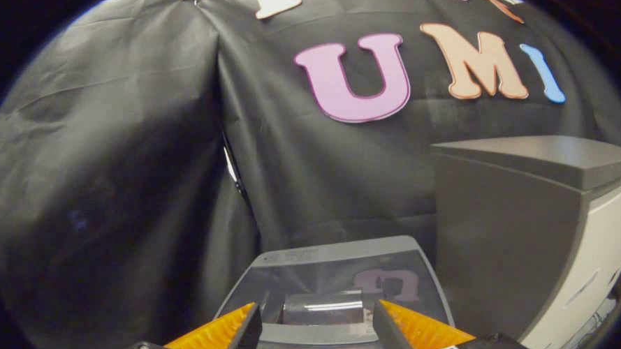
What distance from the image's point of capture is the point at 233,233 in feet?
1.736

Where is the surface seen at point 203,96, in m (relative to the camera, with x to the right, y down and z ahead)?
(-0.261, -0.233, 0.497)

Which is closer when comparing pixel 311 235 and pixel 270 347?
pixel 270 347

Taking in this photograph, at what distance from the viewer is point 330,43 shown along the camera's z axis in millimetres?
516

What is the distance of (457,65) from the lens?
1.440 feet

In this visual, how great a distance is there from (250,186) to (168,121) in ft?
0.925

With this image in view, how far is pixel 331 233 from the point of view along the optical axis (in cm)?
58.4

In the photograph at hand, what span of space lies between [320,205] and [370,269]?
0.246 meters

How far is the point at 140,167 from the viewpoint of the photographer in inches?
13.75

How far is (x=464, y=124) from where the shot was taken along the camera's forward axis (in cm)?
47.7

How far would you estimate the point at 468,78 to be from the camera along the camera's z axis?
17.28 inches

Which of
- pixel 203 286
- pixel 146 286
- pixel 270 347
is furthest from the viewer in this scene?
pixel 203 286

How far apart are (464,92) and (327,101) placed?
356 mm

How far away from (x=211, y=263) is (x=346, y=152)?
44.6cm

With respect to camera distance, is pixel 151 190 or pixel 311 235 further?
pixel 311 235

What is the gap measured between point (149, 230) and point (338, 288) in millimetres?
388

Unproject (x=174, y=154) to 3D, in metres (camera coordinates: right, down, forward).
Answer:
(-0.288, -0.061, 0.427)

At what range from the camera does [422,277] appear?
0.316 m

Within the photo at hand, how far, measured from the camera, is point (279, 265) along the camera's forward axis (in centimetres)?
47.0

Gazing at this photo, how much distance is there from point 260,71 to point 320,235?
0.538 metres

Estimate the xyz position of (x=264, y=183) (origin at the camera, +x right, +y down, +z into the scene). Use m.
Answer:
(-0.118, 0.023, 0.581)

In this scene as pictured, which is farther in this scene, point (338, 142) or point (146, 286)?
point (338, 142)

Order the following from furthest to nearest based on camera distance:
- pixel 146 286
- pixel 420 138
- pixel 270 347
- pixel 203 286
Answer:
1. pixel 420 138
2. pixel 203 286
3. pixel 146 286
4. pixel 270 347
